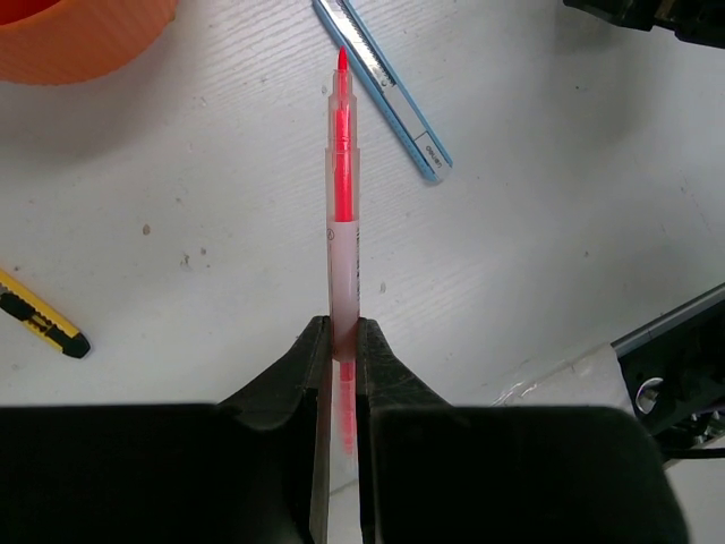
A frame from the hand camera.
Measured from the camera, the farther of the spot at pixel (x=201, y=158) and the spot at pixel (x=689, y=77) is the spot at pixel (x=689, y=77).
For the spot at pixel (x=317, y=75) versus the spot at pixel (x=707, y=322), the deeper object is the spot at pixel (x=707, y=322).
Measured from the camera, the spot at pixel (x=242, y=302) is 26.8 cm away.
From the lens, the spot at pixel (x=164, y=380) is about 26.6 cm away.
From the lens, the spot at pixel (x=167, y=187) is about 24.8 cm away.
